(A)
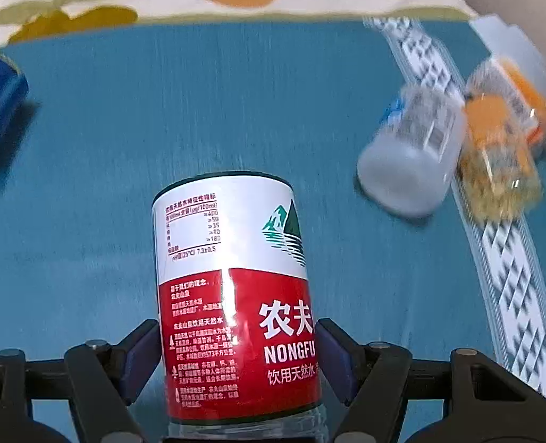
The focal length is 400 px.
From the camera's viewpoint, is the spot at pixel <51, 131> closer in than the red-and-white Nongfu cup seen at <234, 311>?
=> no
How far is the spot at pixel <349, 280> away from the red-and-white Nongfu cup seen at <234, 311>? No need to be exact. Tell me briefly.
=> Approximately 13 cm.
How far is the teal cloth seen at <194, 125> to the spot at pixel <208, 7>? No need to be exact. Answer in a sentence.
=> My estimate is 43 cm.
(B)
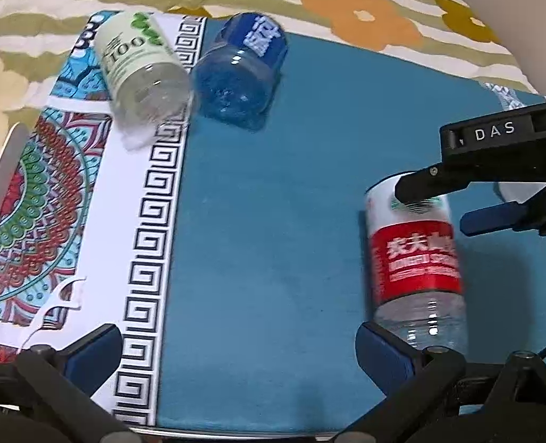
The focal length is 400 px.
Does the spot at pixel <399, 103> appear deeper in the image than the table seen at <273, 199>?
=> yes
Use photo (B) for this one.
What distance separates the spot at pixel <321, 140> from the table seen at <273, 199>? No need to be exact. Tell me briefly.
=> 8 cm or so.
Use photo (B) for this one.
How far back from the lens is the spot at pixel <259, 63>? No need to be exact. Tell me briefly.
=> Roughly 28 cm.
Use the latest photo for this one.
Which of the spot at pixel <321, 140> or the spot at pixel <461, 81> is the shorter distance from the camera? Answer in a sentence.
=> The spot at pixel <321, 140> is nearer the lens.
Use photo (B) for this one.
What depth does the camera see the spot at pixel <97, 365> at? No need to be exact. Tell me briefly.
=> Maybe 11 cm.
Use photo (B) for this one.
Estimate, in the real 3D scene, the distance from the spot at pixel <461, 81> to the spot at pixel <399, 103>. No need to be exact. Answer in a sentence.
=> I get 14 cm.
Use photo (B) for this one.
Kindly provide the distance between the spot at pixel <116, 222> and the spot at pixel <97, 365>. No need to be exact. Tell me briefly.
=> Best guess: 16 cm.
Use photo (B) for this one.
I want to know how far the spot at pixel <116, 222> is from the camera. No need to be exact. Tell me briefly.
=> 25 cm from the camera.
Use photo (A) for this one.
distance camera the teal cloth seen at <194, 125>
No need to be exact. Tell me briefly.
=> About 26 cm.
